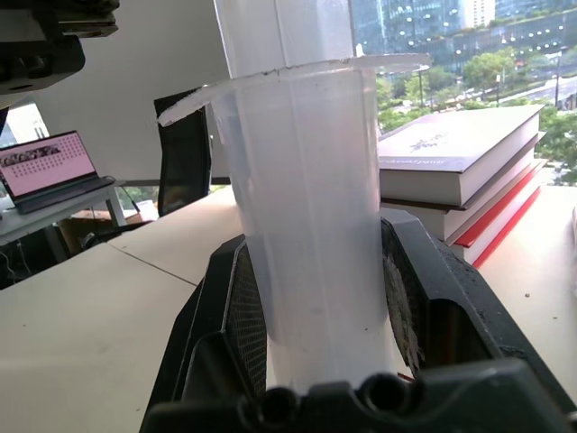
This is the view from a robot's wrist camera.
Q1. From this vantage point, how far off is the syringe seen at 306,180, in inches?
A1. About 2.9 inches.

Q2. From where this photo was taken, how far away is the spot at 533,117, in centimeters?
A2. Roughly 31.7 centimeters from the viewpoint.

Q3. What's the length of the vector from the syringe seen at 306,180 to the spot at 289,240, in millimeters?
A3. Approximately 14 millimeters.

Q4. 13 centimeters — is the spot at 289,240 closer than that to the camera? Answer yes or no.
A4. yes

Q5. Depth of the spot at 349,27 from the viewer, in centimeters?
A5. Roughly 7.6 centimeters.

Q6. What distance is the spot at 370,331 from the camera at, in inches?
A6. Roughly 3.5 inches from the viewpoint.

